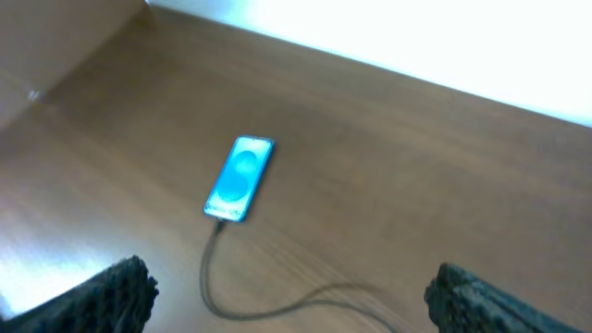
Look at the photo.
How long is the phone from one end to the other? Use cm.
16.2
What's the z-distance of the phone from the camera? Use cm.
51.1
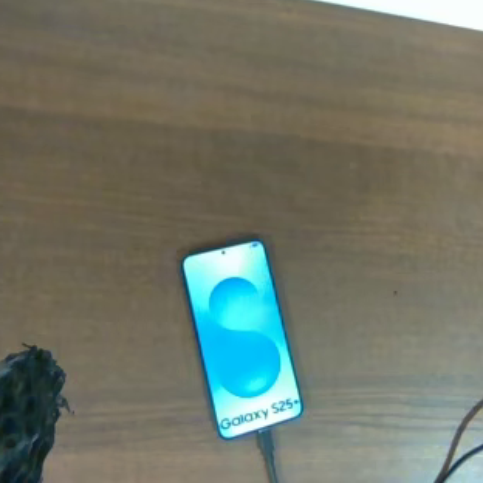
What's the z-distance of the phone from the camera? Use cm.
43.3
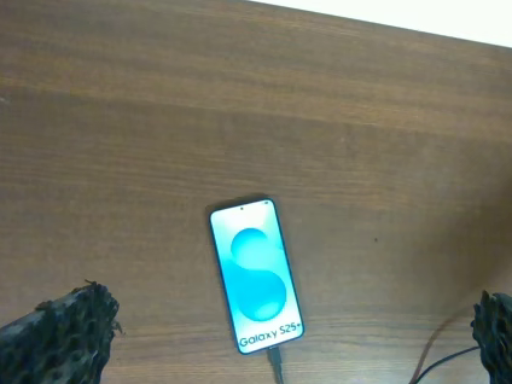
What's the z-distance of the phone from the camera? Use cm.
43.1
